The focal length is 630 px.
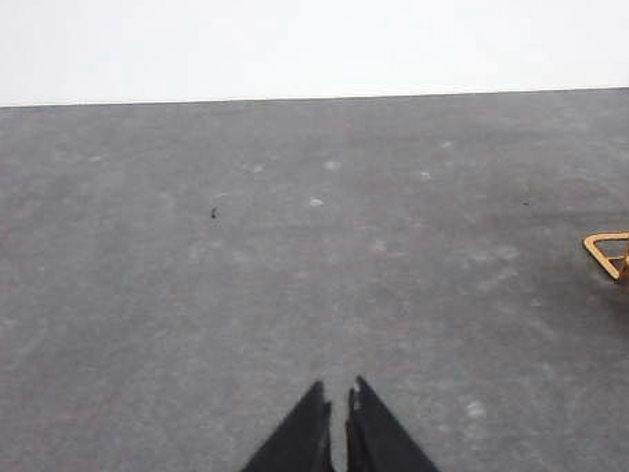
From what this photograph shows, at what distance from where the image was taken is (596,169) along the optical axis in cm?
51.9

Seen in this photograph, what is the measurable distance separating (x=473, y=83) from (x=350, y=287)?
0.424m

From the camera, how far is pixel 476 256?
1.326ft

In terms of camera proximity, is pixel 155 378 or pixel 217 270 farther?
pixel 217 270

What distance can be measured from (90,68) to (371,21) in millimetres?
308

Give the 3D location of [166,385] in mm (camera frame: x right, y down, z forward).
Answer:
(-72, 73, 309)

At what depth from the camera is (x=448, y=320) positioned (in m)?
0.346

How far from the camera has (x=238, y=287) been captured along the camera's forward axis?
38.2 cm

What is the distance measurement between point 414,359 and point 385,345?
0.018 m

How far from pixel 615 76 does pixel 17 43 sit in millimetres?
659

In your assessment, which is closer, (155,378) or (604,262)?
(155,378)

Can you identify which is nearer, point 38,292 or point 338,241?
point 38,292

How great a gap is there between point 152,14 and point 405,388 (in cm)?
52.8

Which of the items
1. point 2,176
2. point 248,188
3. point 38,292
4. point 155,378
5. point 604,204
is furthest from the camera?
point 2,176

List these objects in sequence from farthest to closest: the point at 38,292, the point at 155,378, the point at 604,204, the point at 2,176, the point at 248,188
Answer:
1. the point at 2,176
2. the point at 248,188
3. the point at 604,204
4. the point at 38,292
5. the point at 155,378

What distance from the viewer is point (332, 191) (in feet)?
1.635

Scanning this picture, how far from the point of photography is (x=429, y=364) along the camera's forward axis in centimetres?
31.4

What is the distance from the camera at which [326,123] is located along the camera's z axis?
639 mm

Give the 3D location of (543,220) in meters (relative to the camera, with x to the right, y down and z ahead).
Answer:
(0.164, -0.011, 0.444)

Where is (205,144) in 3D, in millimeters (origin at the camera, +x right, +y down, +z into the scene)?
(-103, -86, 599)

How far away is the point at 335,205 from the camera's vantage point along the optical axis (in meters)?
0.475

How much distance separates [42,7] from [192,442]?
1.836 feet

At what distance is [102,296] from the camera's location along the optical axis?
37.9 cm
